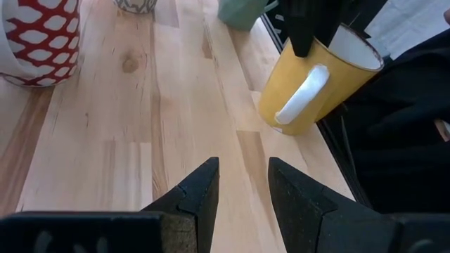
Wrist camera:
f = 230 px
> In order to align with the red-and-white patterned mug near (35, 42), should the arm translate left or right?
left
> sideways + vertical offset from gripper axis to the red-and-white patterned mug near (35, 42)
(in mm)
152 mm to the left, then 58 mm up
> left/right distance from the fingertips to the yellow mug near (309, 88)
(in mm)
66 mm to the right
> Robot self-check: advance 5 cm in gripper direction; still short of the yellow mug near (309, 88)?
yes
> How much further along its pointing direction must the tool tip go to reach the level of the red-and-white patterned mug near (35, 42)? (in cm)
~8.2 cm
